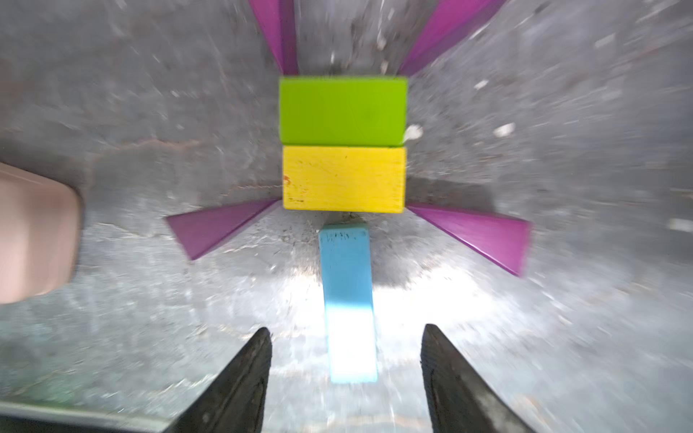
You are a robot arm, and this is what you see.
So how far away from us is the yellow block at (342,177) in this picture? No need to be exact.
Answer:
It's 118 millimetres away.
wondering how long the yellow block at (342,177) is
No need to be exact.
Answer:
About 60 millimetres, I think.
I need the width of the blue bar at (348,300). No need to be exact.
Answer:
I'd put it at 28 millimetres.
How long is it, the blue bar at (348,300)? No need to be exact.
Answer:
Roughly 91 millimetres at its longest.
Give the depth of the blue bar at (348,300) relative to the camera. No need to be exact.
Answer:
Roughly 139 millimetres from the viewpoint.
